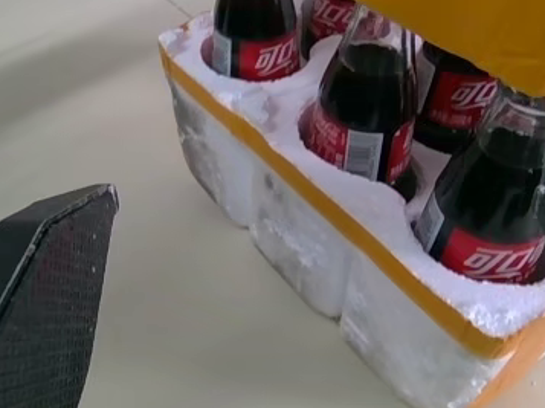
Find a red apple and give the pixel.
I don't see a red apple.

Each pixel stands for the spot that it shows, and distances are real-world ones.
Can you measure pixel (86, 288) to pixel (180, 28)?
28.9 centimetres

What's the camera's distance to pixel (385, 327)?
27.8 centimetres

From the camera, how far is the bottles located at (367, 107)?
26.6 centimetres

